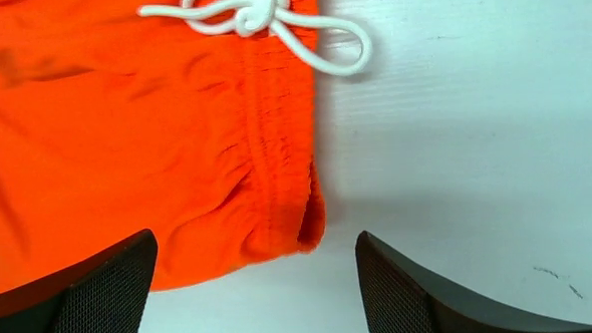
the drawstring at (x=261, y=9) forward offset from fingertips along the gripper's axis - 137 mm
